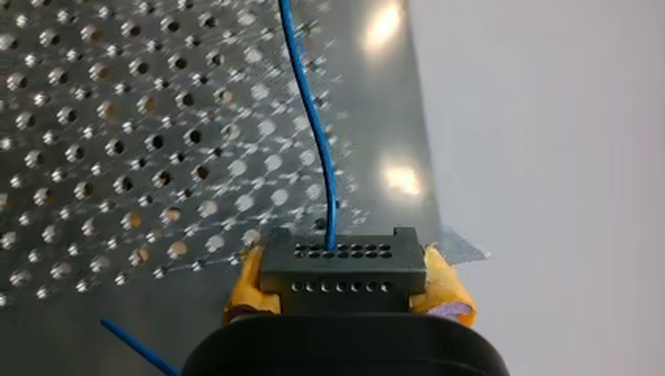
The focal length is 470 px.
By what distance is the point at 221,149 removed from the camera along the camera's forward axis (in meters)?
0.26

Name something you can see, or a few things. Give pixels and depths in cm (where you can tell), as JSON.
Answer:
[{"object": "blue cable", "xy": [311, 118]}, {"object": "black connector", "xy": [342, 267]}, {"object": "perforated table", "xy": [118, 157], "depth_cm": 25.1}]

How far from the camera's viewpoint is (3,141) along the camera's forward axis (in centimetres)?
24.2

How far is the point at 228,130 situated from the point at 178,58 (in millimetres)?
46

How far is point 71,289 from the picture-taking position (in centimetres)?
25.1

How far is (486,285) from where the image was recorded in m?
0.31

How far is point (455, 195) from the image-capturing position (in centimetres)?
29.8

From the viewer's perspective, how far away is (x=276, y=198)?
26.6 centimetres

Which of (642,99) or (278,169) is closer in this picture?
(278,169)

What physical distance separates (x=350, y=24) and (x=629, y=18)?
0.623ft

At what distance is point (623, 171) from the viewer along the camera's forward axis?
31.8cm

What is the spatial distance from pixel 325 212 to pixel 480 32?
0.15 m

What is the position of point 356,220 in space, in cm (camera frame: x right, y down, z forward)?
(1.3, 1.1, 27.4)

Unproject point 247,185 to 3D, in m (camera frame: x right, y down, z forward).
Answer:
(-0.049, -0.009, 0.262)

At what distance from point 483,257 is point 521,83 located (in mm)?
113

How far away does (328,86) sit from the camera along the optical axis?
0.874 feet

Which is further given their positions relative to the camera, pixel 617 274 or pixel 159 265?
pixel 617 274
